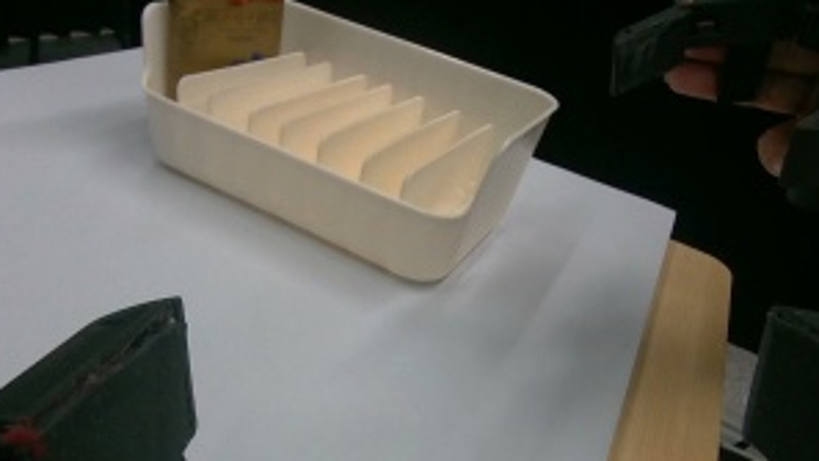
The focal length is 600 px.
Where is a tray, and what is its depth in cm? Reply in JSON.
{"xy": [381, 216], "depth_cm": 31.4}
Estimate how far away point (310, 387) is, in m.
0.259
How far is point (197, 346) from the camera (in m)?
0.265
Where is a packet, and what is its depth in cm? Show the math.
Pixel: (221, 6)
Opposite edges: (169, 35), (279, 35)
Apparent size = 279 − 169 = 110 px
Actual size ≈ 7.4 cm
Depth = focal length × actual size ÷ apparent size = 600 × 7.4 ÷ 110 = 40.4 cm
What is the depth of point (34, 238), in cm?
29.9
